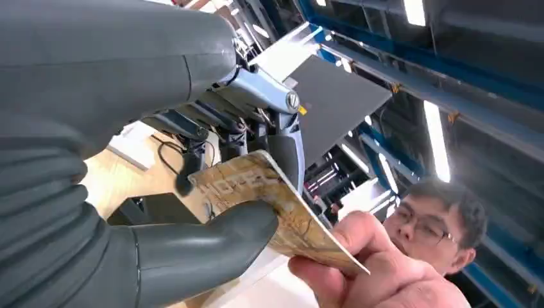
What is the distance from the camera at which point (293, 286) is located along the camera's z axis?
19.51 inches

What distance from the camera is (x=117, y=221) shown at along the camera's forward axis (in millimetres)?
392
